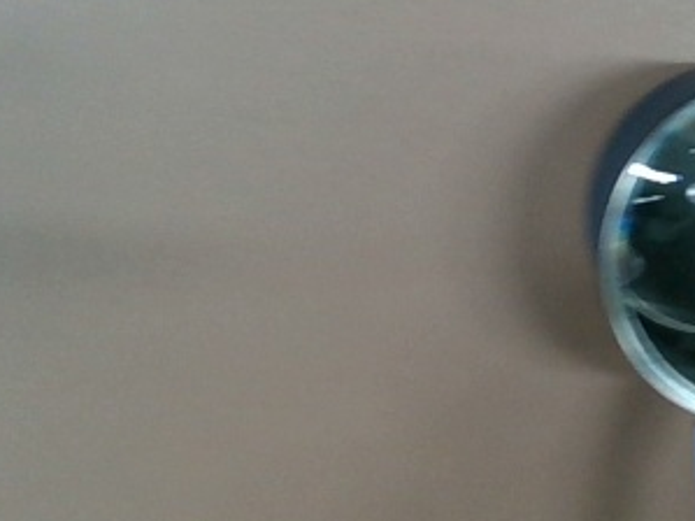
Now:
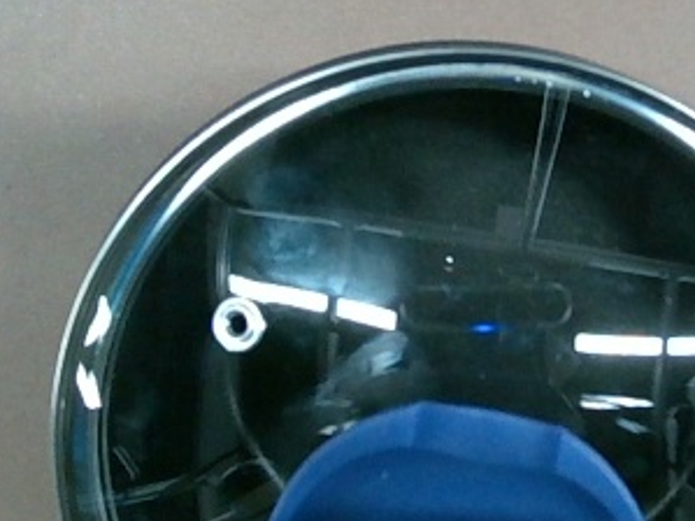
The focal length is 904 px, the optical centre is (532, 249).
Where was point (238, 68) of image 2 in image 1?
[599, 58]
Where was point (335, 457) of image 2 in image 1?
out of view
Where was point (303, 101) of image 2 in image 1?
out of view
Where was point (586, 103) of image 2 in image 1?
out of view
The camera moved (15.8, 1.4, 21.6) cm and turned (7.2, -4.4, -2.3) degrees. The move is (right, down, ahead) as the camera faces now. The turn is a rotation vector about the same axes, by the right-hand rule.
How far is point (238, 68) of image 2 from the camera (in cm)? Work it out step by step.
In image 1: (599, 58)
Lens distortion: small
Without the rotation = (599, 58) rotated by (-7.2, 4.4, 2.3) degrees = (673, 177)
Shift in x = 673 - 238 = 435 px
Pixels from centre = 673 - 532 = 141 px
Depth = (focal length * move right - pixels from centre * move ahead) / shift = (904 * 15.8 - 141 * 21.6) / 435 = (14283.2 - 3045.6) / 435 = 11237.6 / 435 = 25.8 cm
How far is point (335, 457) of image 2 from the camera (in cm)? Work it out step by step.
In image 1: out of view, so can't triangulate
Estimated depth ~ 13.2 cm
